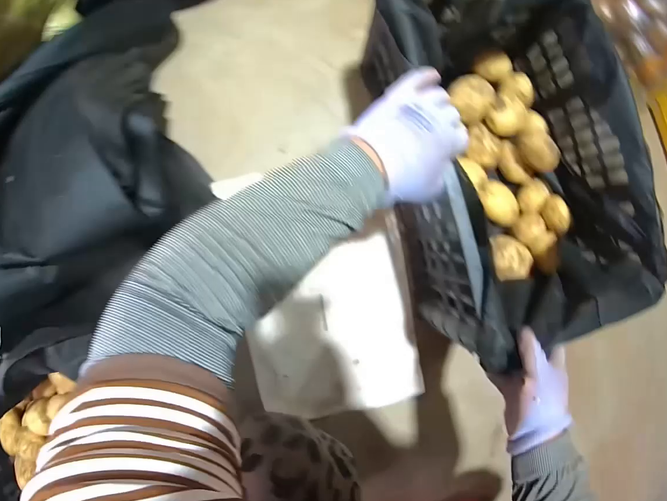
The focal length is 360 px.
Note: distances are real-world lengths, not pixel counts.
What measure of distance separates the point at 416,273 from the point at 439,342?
5.57 inches

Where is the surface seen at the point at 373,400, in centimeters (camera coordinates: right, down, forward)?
(7.8, 27.9, 62.9)

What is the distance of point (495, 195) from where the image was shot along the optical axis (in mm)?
553

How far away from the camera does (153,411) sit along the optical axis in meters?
0.163

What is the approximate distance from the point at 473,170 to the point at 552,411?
404 mm

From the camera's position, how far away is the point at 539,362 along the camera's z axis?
292 mm

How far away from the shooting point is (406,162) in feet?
0.978

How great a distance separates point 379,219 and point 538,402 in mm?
406

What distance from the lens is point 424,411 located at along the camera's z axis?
63.2cm

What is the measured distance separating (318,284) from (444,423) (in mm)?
384

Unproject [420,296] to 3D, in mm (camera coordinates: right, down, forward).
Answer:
(150, 77, 601)

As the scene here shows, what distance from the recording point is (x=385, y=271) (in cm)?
61.5

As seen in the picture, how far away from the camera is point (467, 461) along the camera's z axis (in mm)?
652

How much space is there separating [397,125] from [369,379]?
48.0 centimetres

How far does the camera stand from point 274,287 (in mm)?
258

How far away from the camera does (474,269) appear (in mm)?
342

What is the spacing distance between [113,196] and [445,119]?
0.389 meters

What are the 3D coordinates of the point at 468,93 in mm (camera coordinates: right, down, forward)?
(235, -269, 544)
